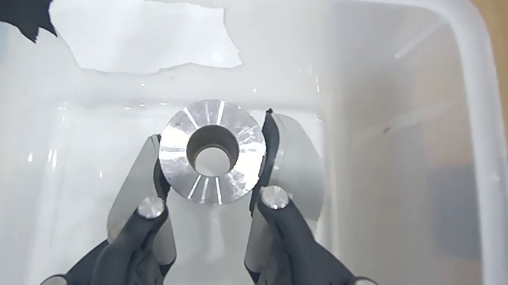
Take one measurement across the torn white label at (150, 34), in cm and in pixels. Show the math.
Physical size ≈ 6.7 cm
Edges: (57, 34), (227, 34)
Size in the image = 227 - 57 = 170 px
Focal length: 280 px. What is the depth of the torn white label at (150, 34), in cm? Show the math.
Depth = focal length × physical size / size in the image = 280 × 6.7 / 170 = 11.0 cm
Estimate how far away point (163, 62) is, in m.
0.13
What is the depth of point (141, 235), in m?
0.08
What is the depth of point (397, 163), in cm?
10.9
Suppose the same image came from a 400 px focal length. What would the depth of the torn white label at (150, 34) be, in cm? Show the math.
Depth = focal length × physical size / size in the image = 400 × 6.7 / 170 = 15.8 cm
